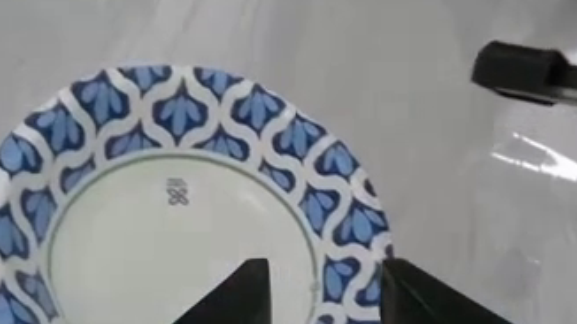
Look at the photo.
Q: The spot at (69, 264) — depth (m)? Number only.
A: 0.249
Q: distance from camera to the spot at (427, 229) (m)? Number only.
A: 0.364
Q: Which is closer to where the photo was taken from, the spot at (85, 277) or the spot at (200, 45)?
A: spot at (85, 277)
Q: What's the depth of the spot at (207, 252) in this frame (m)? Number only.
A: 0.280
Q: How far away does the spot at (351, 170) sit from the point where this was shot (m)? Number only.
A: 0.282
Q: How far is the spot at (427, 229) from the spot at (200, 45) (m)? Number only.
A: 0.195
